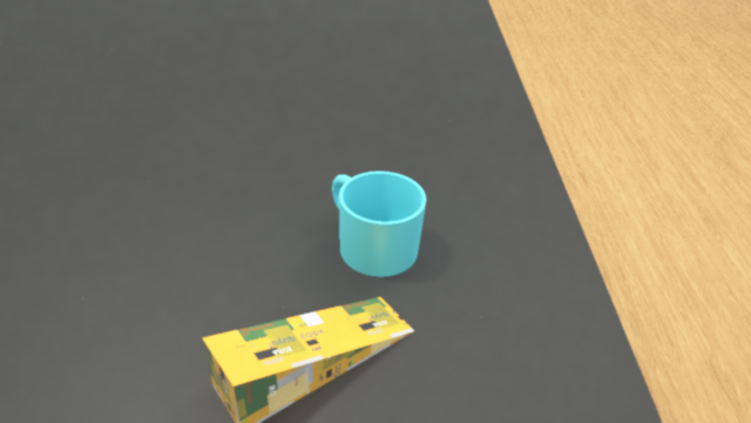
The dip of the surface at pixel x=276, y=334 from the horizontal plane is 19°.
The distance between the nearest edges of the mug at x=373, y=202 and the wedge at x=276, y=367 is 2.6 cm.
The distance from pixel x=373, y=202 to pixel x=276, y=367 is 22.7 cm.
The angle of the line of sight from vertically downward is 52°.
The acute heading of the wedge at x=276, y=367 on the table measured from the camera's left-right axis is 37°.
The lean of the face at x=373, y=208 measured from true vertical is 1°.
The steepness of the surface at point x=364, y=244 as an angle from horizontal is 89°.
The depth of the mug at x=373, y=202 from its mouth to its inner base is 6.2 cm.
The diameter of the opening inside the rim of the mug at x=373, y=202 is 7.6 cm.
